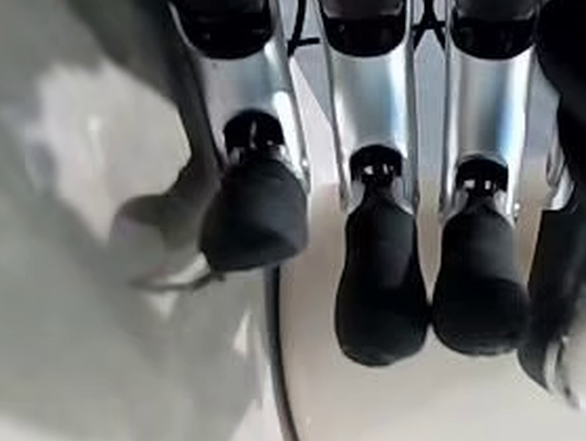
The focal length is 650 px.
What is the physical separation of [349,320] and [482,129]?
4.7cm

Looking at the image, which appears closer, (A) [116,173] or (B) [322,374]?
(A) [116,173]

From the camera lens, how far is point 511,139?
13.1 cm

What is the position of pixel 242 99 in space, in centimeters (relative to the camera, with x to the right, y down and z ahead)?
(-0.8, -2.1, 12.1)

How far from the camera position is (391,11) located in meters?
0.114

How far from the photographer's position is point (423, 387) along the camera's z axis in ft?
0.525

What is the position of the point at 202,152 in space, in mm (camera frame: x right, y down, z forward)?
(-16, -12, 127)

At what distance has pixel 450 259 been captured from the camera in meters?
0.125

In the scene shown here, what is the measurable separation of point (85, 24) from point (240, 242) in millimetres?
38

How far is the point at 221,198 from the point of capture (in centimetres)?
11.6

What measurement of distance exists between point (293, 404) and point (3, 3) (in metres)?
0.116

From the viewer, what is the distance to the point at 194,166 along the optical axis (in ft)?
0.403

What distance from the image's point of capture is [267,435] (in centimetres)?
15.5

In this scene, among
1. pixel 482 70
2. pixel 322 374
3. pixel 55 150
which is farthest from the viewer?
pixel 322 374

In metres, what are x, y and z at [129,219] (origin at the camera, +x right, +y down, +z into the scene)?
(-0.023, 0.000, 0.101)

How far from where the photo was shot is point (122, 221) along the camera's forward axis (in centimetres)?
9.9

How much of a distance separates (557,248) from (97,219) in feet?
0.220

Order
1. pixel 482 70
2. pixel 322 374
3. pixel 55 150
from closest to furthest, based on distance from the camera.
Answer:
1. pixel 55 150
2. pixel 482 70
3. pixel 322 374

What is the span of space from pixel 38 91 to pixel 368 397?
0.111 meters

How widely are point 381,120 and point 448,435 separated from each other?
3.34 inches

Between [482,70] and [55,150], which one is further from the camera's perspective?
[482,70]

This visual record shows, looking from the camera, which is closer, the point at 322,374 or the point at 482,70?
the point at 482,70

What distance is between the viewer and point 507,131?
0.129 m
